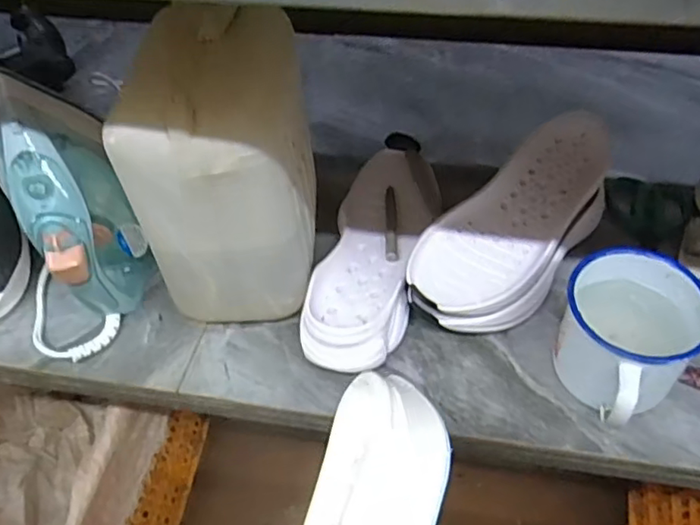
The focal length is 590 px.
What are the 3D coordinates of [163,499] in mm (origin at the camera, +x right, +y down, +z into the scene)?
(-378, 481, 1218)

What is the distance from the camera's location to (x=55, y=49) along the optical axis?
881 mm

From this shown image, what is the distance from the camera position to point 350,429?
1.135 feet

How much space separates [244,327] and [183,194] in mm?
178

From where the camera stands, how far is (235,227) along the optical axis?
0.463 meters

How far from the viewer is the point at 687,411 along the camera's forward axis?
0.482m

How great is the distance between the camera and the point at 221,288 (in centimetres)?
51.2

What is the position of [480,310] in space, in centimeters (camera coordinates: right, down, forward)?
(11.5, 4.2, 51.6)

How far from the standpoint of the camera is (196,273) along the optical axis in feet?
1.633

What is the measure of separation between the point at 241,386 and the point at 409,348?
15.5 centimetres

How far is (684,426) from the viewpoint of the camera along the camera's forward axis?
1.562ft

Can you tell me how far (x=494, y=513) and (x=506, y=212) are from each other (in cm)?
94.5

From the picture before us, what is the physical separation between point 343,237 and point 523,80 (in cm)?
43.1

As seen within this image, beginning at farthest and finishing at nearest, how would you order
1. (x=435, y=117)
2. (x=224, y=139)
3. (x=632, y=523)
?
(x=632, y=523)
(x=435, y=117)
(x=224, y=139)

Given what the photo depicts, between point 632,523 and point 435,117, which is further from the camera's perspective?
point 632,523

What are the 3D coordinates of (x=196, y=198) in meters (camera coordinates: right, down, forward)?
(-0.112, -0.047, 0.437)

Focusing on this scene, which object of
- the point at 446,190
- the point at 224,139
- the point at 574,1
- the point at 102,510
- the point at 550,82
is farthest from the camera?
the point at 102,510

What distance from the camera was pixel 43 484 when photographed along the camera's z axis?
4.069 feet

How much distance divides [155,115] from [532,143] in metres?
0.373

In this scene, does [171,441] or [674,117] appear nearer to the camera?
[674,117]

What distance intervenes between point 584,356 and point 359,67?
0.572 metres

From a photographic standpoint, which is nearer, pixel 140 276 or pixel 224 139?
pixel 224 139

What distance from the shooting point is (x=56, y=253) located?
1.562ft
